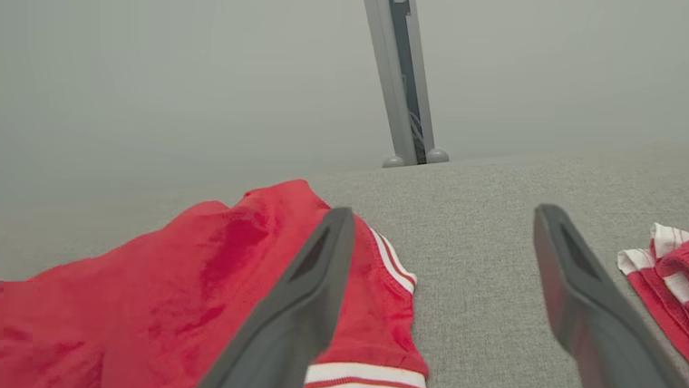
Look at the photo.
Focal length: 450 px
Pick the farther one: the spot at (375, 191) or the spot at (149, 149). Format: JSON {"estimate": "spot at (149, 149)"}
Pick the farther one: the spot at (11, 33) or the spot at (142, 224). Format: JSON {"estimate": "spot at (11, 33)"}
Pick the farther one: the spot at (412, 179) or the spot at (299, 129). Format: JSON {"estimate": "spot at (299, 129)"}
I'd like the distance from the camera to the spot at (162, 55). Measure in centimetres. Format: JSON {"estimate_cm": 73.1}
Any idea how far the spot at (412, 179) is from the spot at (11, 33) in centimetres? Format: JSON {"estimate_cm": 68.3}
